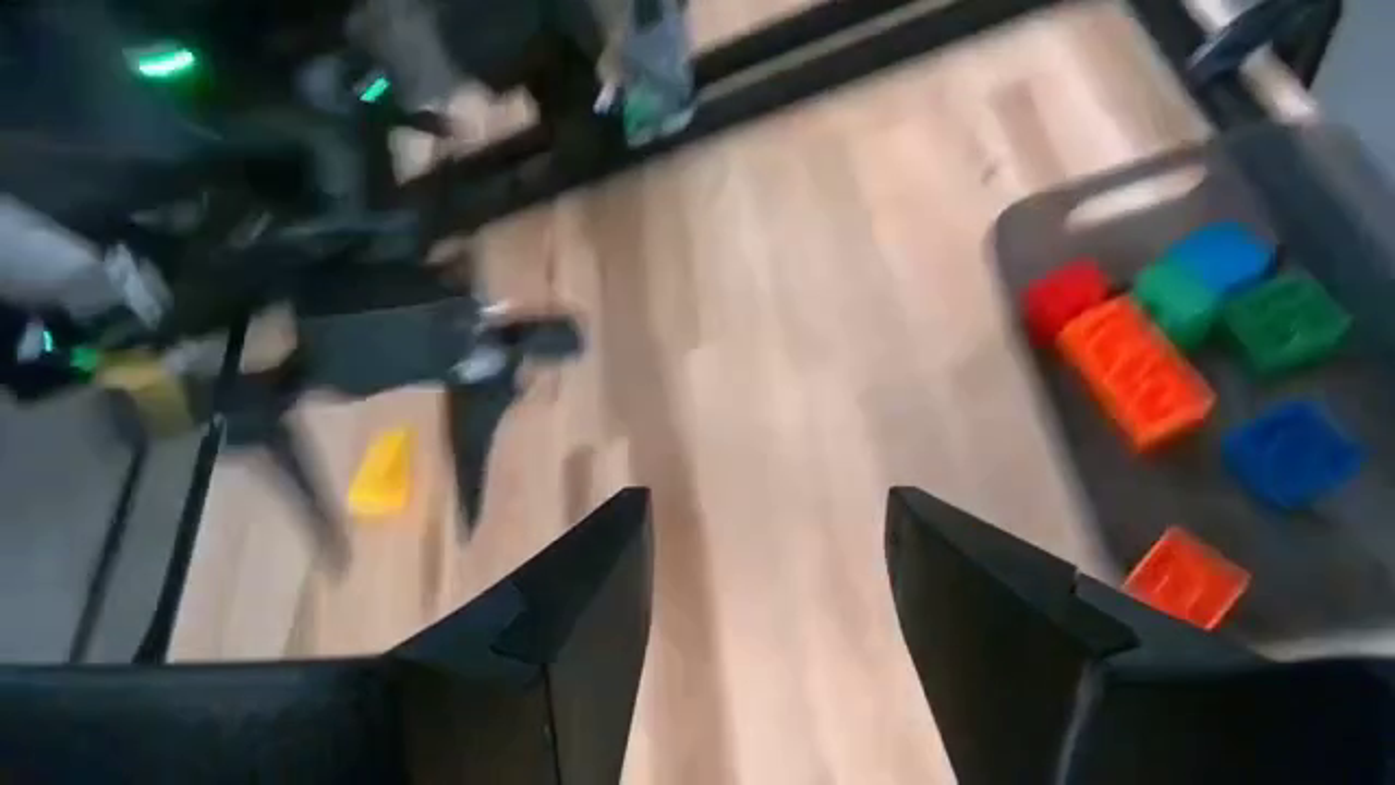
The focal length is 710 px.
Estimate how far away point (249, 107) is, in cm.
23.5
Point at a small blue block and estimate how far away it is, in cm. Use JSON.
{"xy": [1291, 456], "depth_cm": 28.7}
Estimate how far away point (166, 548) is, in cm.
54.4
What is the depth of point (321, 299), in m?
0.253
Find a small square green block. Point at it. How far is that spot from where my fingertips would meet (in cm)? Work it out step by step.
Where the fingertips would meet: pixel (781, 513), depth ≈ 10.9 cm
Small square green block: pixel (1287, 319), depth ≈ 30.9 cm
Ahead = object depth − fingertip depth = 30.9 − 10.9 = 20.0 cm
Right of the fingertips ≈ 24.2 cm
Down from the fingertips ≈ -5.1 cm
Distance = √(ahead² + right² + down²) = √(20.0² + 24.2² + (-5.1)²) = 31.8 cm
